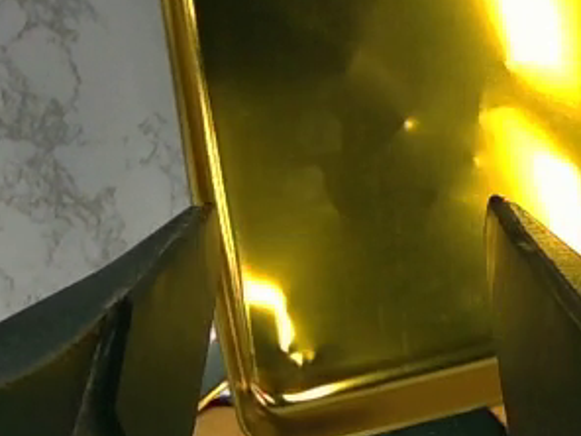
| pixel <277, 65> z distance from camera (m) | 0.183 |
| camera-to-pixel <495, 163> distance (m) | 0.206 |
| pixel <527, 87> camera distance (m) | 0.199 |
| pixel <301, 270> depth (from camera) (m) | 0.205 |
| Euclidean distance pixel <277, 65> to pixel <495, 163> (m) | 0.067 |
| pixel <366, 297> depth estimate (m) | 0.212 |
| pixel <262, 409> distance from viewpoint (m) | 0.214 |
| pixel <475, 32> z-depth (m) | 0.190 |
